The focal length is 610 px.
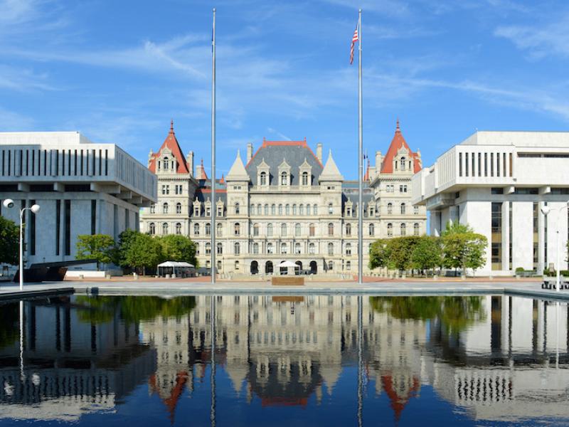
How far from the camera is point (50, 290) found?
42719mm

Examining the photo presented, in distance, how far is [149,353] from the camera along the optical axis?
56.9 ft

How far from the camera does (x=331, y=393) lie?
12812 mm

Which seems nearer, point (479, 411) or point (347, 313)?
point (479, 411)

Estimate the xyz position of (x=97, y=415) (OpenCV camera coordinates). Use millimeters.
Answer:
(-3474, 3751, 11266)

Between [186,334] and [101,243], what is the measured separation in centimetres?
6066

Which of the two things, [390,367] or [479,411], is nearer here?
[479,411]

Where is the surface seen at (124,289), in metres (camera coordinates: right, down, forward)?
(-11.84, 5.62, 45.06)

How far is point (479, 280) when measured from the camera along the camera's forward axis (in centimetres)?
6712

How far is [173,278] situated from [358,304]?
150 ft

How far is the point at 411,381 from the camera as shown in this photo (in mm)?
13961

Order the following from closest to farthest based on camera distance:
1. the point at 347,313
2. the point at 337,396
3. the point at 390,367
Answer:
the point at 337,396, the point at 390,367, the point at 347,313

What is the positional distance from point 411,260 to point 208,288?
40.4 meters

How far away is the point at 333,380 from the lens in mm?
14062

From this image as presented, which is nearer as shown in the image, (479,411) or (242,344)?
(479,411)

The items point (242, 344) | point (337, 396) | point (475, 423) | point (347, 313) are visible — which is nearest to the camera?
point (475, 423)

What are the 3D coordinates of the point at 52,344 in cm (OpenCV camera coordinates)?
(-727, 410, 1908)

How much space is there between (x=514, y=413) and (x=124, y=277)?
67689mm

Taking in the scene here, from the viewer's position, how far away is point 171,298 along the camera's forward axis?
130 feet

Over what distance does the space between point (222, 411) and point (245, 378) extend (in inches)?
111

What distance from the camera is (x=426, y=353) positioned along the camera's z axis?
1747 centimetres

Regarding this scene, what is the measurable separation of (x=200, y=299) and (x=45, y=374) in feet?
79.5

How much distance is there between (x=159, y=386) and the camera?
13.4 metres
